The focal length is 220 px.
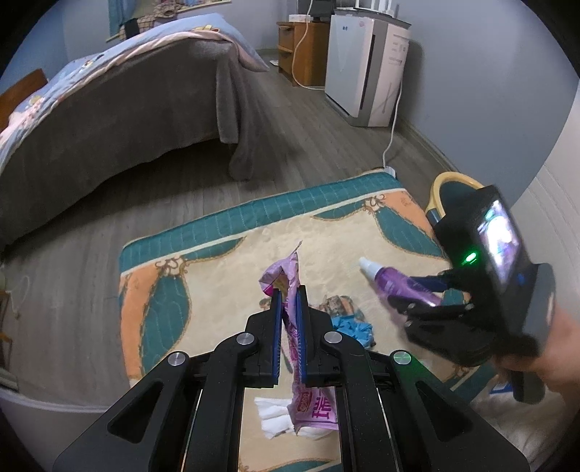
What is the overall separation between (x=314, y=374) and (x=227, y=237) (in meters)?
0.27

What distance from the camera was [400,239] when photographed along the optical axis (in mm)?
311

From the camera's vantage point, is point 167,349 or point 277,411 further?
point 167,349

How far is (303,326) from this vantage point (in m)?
0.08

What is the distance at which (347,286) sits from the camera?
0.913 ft

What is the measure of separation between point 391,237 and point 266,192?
456 mm

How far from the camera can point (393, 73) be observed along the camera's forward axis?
0.72 meters

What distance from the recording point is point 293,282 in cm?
11.7

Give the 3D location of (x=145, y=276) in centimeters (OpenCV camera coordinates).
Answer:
(-20.5, 5.2, 26.5)

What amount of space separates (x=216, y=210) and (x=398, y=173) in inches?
26.59

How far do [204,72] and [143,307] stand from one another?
1.840ft

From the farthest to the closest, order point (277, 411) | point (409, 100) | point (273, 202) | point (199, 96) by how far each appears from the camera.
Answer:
point (409, 100) > point (199, 96) > point (273, 202) > point (277, 411)

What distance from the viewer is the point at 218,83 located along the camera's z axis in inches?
17.87

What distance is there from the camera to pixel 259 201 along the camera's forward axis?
1.111 ft

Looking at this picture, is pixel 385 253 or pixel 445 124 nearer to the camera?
pixel 385 253

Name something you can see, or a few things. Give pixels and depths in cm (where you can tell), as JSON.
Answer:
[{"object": "crumpled pink snack wrapper", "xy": [285, 271], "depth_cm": 12.6}, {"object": "white appliance", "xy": [366, 65], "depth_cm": 68.7}, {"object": "bed", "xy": [109, 127]}]

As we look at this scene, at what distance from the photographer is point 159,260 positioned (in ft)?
0.91

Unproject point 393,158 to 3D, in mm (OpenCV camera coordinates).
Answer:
(432, -340, 819)
